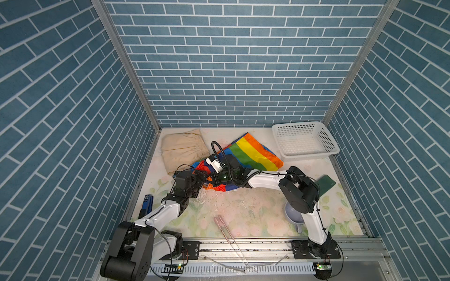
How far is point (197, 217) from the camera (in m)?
0.847
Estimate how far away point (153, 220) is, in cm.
49.1
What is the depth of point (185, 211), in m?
0.869
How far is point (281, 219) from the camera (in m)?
0.852
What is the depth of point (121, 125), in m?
0.873
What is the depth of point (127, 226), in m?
0.439
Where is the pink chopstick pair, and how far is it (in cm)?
(223, 223), 79.8 cm
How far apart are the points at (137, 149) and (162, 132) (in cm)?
24.0
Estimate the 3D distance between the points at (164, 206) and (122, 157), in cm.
46.9
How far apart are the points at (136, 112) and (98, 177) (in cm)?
44.1
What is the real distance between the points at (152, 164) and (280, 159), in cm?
77.6
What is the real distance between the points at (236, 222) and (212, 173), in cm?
26.6
